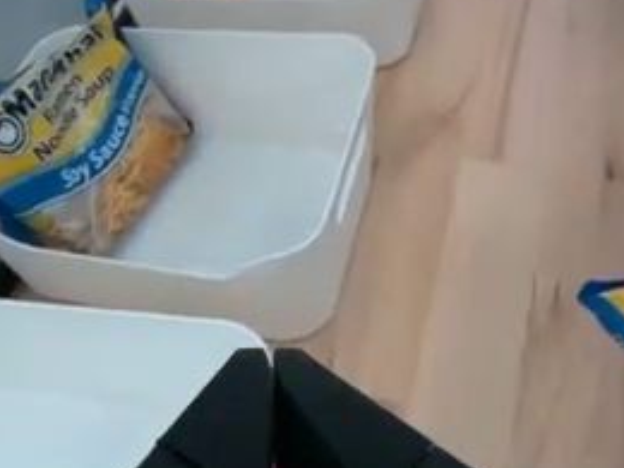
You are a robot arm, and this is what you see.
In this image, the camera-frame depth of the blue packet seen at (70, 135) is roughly 15.1 in.
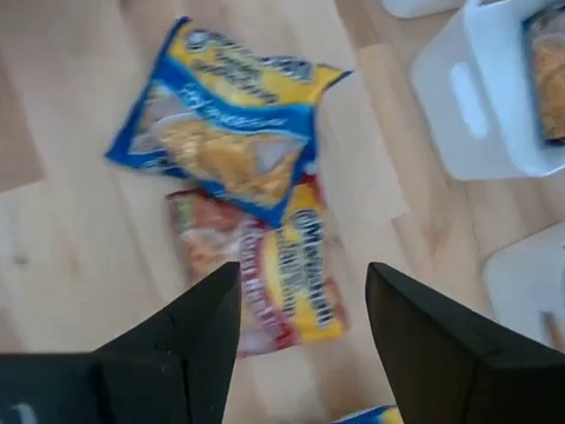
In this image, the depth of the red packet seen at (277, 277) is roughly 10.2 in.
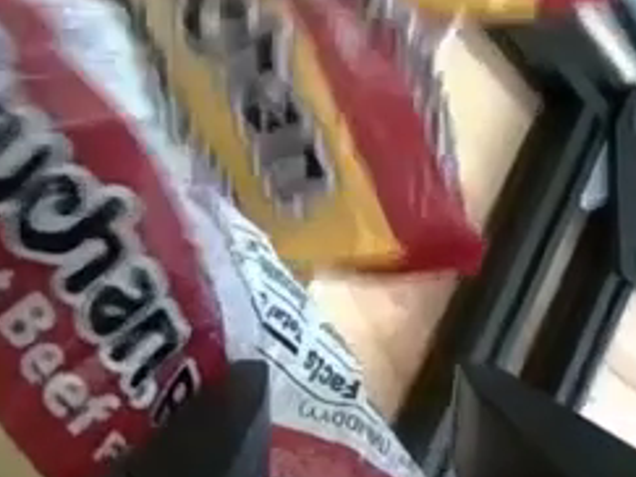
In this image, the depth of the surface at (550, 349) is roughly 12.2 in.
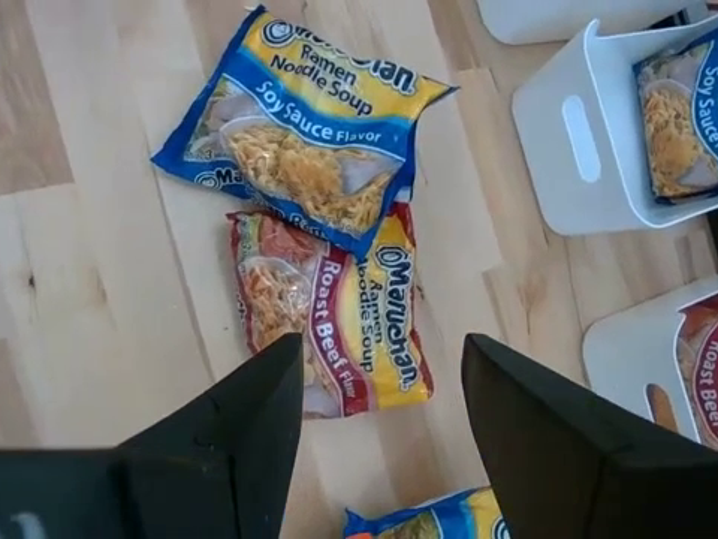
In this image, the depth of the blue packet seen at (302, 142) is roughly 10.3 in.
